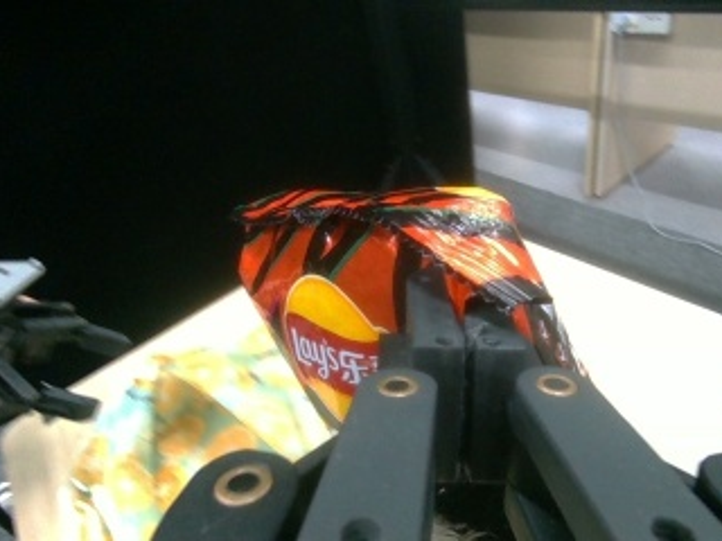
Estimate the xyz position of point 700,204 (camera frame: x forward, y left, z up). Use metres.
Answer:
(1.519, -1.116, 0.219)

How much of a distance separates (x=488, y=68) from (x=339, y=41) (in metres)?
0.693

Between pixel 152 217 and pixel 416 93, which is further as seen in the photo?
pixel 416 93

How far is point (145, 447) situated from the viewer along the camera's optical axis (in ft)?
1.450

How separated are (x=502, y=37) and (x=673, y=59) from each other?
58.6cm

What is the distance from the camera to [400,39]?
4.655 ft

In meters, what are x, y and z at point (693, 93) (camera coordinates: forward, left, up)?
(1.296, -0.934, 0.498)

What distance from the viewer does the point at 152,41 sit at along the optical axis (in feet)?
3.557

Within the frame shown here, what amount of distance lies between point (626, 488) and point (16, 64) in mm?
1204

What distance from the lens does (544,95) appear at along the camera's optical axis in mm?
1665

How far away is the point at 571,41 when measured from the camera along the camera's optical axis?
1496mm

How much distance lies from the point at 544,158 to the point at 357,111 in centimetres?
91.9

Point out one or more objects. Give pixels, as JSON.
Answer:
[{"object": "chip bag", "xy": [375, 296]}]

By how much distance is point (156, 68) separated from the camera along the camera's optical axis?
1109 mm

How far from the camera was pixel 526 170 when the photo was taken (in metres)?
1.967

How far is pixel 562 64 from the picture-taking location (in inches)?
61.35

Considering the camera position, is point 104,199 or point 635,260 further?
point 635,260

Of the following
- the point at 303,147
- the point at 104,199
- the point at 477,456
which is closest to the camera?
the point at 477,456
